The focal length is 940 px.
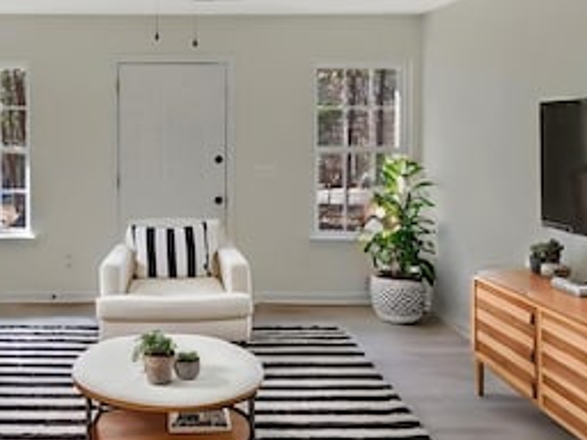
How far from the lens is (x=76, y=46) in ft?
25.4

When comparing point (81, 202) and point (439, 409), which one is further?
point (81, 202)

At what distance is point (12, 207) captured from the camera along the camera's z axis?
7787 millimetres

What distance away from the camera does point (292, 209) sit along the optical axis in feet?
26.5

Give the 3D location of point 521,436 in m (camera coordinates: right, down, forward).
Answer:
(1.08, 1.04, 4.63)

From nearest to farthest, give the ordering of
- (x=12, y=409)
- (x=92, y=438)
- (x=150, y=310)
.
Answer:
(x=92, y=438)
(x=12, y=409)
(x=150, y=310)

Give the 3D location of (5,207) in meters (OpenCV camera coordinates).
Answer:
(-2.45, -0.11, 7.78)

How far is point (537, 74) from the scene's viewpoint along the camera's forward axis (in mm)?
5581

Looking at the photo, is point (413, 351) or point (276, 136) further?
point (276, 136)

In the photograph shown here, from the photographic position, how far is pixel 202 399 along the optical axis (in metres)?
3.87

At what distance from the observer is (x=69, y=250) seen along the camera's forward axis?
7798 mm

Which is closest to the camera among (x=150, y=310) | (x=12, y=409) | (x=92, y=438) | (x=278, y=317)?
(x=92, y=438)

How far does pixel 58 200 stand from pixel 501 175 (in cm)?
363

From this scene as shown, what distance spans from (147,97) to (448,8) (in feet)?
8.07

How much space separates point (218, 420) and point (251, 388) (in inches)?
11.2

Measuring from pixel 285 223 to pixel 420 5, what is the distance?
2.03 metres

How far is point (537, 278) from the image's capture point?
508cm

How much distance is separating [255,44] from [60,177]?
6.45 ft

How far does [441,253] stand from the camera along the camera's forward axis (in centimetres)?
761

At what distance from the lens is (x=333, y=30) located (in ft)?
26.4

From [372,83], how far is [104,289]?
337 centimetres

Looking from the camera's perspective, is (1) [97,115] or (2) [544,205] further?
(1) [97,115]

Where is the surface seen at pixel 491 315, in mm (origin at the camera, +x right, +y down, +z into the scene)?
(1029, 510, 5119)
